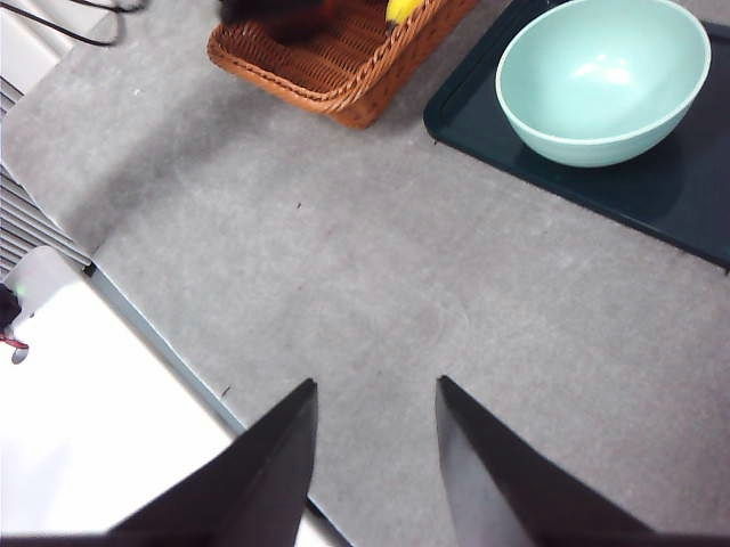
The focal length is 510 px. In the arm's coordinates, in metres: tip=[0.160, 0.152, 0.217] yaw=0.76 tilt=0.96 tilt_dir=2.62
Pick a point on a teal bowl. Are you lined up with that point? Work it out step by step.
Teal bowl: pixel (599, 79)
Where the gripper would land if lowered straight down: (509, 499)
Error right in the picture ≈ 0.101 m
Error up in the picture ≈ 0.271 m
Picture right, in the arm's axes = (cos(yaw), sin(yaw)) = (cos(0.76), sin(0.76)) = (0.725, 0.689)
Picture up, in the arm's axes = (-sin(yaw), cos(yaw)) = (-0.689, 0.725)
Move = error right × picture right + error up × picture up = 0.101 × (0.725, 0.689) + 0.271 × (-0.689, 0.725) = (-0.113, 0.266) m
Target = tip + move = (0.160, 0.152) + (-0.113, 0.266) = (0.047, 0.418) m
Distance to move = √((-0.113)² + 0.266²) = 0.289 m
Lined up (within 0.02 m)? 0.289 ≥ 0.02, so no
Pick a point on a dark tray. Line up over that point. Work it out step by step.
Dark tray: pixel (670, 193)
Where the gripper would land if lowered straight down: (509, 499)
Error right in the picture ≈ 0.122 m
Error up in the picture ≈ 0.171 m
Picture right, in the arm's axes = (cos(yaw), sin(yaw)) = (cos(0.76), sin(0.76)) = (0.725, 0.689)
Picture up, in the arm's axes = (-sin(yaw), cos(yaw)) = (-0.689, 0.725)
Move = error right × picture right + error up × picture up = 0.122 × (0.725, 0.689) + 0.171 × (-0.689, 0.725) = (-0.029, 0.208) m
Target = tip + move = (0.160, 0.152) + (-0.029, 0.208) = (0.131, 0.360) m
Distance to move = √((-0.029)² + 0.208²) = 0.210 m
Lined up to begin with (within 0.02 m)? 0.210 ≥ 0.02, so no
